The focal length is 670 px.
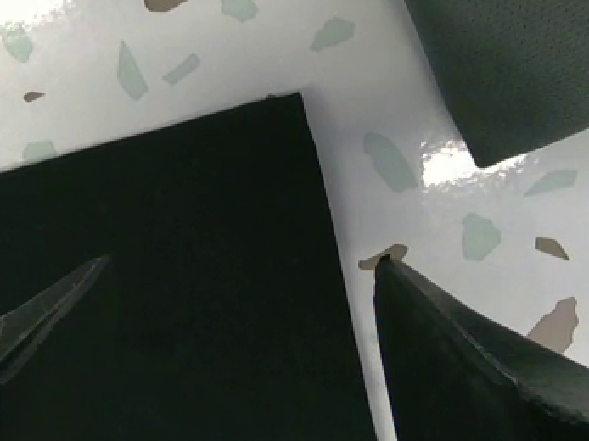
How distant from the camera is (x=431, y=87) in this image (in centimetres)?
17.0

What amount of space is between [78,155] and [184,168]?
29 mm

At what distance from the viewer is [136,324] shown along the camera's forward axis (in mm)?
200

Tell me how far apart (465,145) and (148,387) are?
12.0 centimetres

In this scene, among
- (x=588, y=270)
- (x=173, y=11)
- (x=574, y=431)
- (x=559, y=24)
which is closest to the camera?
(x=574, y=431)

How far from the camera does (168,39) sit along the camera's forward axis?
16.6 cm

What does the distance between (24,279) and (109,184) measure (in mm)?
42

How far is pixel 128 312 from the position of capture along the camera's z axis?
0.198 m

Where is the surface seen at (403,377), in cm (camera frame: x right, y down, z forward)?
(1.9, 2.8, 12.1)

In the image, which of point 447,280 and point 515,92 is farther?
point 447,280

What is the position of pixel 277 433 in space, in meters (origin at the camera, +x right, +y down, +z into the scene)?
(-0.006, 0.067, 0.214)

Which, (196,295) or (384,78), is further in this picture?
(196,295)

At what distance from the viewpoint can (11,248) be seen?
0.191m

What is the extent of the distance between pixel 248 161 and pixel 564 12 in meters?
0.083

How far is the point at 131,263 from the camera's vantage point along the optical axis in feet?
0.629

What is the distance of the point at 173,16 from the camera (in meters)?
0.164

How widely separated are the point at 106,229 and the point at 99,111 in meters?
0.035

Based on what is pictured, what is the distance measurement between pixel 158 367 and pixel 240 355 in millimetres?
26

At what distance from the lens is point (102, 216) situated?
0.186 meters

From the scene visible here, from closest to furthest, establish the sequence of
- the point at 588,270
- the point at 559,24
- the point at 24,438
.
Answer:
the point at 24,438, the point at 559,24, the point at 588,270

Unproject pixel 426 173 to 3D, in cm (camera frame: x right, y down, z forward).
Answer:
(3.5, -1.3, 17.9)

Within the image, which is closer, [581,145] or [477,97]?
[477,97]

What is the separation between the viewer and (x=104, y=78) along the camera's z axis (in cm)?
17.1
